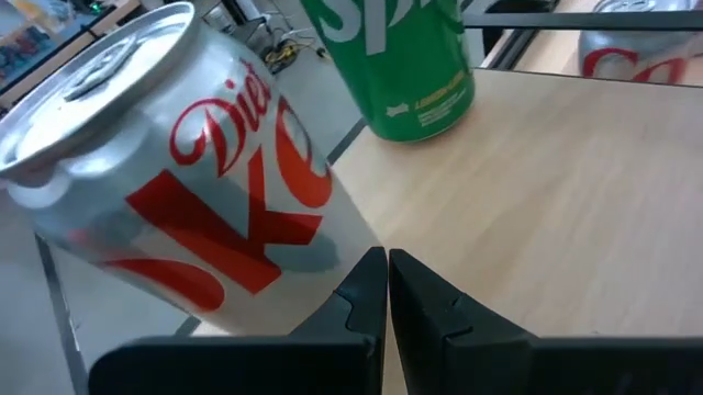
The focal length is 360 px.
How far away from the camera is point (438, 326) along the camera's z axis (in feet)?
0.201

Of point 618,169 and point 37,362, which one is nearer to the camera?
point 618,169

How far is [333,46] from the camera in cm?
15.5

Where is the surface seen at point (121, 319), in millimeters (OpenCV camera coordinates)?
(-1133, 579, 1710)

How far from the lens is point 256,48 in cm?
293.1

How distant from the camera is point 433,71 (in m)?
0.162

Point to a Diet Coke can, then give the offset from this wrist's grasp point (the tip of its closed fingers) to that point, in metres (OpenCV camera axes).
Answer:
(188, 188), offset (-0.042, -0.021, -0.041)

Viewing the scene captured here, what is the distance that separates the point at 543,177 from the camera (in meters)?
0.157

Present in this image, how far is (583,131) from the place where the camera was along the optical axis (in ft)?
0.532

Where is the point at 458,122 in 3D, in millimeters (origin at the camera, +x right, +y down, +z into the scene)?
(57, -43, 195)

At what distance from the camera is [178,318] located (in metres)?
1.560

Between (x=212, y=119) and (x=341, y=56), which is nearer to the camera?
(x=212, y=119)

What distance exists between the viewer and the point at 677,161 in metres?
0.138

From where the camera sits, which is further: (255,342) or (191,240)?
(191,240)

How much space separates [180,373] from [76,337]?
2.320 meters

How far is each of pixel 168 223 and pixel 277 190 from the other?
2.4cm

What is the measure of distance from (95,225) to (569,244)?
0.491ft

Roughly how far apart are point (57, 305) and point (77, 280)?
15.7 cm
